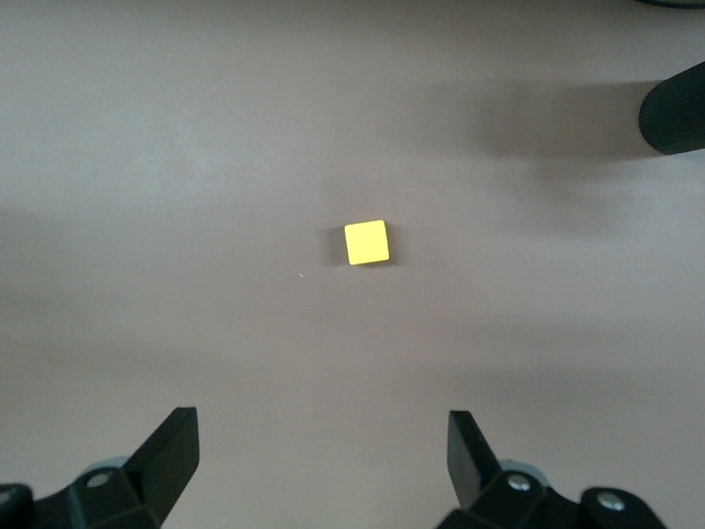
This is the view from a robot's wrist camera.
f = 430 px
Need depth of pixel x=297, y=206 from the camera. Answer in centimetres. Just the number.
57
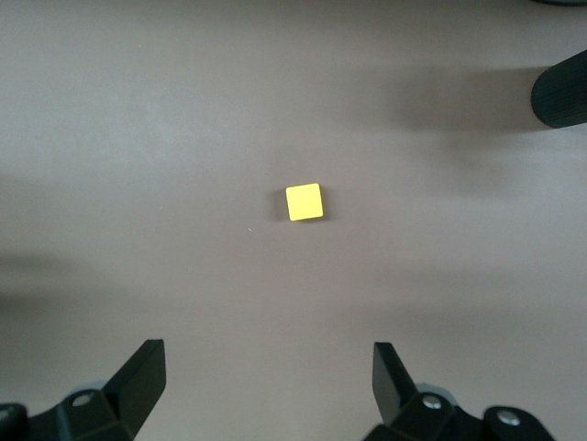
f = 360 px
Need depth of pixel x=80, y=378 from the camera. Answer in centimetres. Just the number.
62
